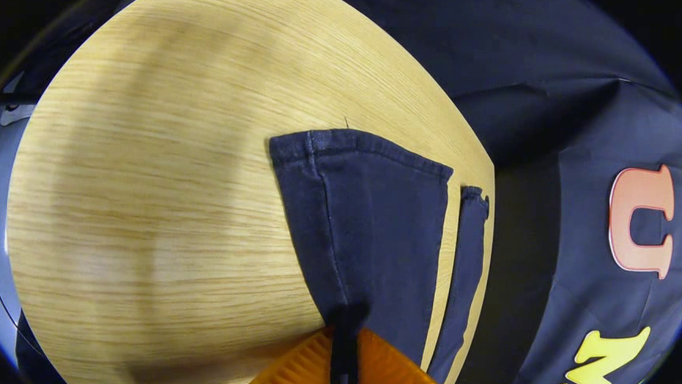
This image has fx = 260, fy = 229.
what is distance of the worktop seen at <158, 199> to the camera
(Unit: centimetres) 7.6 cm
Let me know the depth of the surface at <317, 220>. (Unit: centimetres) 12.3 cm
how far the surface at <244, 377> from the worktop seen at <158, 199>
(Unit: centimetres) 10.6 cm
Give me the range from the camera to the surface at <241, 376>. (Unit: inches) 3.4 in
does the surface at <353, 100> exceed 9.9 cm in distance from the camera yes
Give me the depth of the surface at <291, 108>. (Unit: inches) 4.7 in
